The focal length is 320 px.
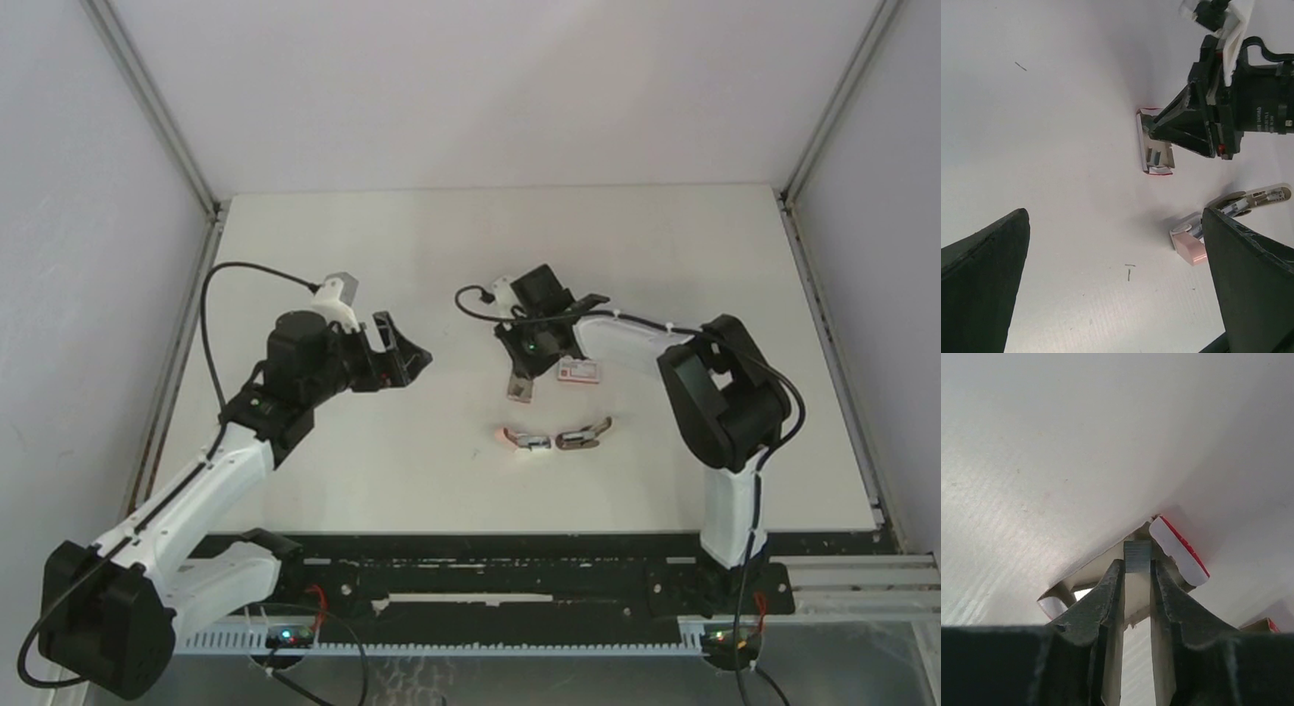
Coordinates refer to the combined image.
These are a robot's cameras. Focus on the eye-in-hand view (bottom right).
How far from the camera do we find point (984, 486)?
15.4cm

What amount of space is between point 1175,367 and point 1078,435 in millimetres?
49

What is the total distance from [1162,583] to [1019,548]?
0.084 m

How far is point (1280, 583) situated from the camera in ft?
0.488

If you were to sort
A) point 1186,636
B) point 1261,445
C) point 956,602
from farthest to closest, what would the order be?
point 956,602, point 1261,445, point 1186,636

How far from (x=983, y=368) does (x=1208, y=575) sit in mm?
134

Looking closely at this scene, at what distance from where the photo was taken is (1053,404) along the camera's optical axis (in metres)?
0.138

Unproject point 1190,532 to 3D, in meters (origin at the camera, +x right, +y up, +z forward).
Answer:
(0.034, -0.002, 0.147)

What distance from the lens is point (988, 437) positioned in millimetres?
147

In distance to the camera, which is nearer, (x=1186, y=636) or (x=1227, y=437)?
(x=1186, y=636)

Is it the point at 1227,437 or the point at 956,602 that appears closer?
the point at 1227,437

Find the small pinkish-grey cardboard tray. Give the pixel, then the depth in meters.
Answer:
(1084, 574), 0.160 meters

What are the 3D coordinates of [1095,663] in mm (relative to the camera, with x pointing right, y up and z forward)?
(-3, -21, 49)

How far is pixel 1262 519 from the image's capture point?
0.460 ft

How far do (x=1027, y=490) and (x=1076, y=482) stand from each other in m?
0.024

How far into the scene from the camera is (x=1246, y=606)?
15.5cm

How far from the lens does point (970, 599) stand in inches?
6.95

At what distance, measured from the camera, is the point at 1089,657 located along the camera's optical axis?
4.5cm
